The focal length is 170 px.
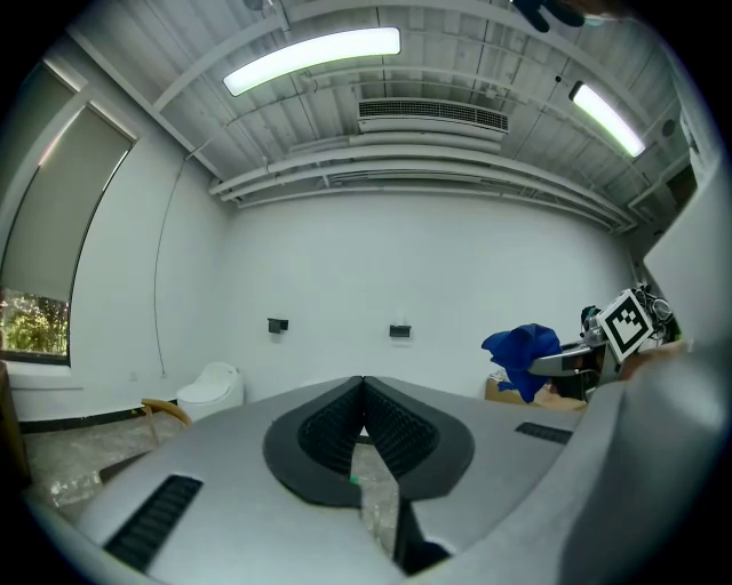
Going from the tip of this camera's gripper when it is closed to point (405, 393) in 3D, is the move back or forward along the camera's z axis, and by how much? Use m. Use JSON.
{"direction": "back", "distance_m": 0.023}

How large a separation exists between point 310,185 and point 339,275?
3.854 feet

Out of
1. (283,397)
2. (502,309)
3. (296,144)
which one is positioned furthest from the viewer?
(296,144)

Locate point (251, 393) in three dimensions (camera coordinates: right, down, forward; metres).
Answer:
(-1.184, 1.051, 1.485)

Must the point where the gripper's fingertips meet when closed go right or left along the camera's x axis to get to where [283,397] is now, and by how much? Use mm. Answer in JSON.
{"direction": "left", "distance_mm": 52}

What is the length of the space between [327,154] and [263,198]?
1.120 metres

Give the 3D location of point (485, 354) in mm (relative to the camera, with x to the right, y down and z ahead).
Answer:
(1050, 523, 1264)

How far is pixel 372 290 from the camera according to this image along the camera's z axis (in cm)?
149.9

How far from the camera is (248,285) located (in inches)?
66.62

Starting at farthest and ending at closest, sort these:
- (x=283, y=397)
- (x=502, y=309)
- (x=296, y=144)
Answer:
(x=296, y=144), (x=502, y=309), (x=283, y=397)

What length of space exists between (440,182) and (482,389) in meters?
2.069

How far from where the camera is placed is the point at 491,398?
3.642 ft

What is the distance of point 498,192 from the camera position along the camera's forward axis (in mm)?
1424

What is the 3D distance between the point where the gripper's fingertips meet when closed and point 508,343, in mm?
238

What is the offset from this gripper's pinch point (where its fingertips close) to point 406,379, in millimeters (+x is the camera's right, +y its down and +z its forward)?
(352, 666, 1226)

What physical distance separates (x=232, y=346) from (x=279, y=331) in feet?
2.341

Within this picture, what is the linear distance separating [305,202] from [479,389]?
2.568m

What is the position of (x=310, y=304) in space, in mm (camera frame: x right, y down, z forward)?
(-491, 96, 1558)

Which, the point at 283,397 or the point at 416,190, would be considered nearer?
the point at 283,397

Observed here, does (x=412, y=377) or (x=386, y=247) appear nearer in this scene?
(x=412, y=377)

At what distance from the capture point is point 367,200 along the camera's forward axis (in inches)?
65.97

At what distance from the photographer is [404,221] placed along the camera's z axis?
1.574 metres

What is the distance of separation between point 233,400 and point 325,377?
34.52 inches

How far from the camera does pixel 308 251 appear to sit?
1657 mm

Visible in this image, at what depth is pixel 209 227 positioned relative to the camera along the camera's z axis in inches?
64.06

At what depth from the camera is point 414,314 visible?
141.5 cm
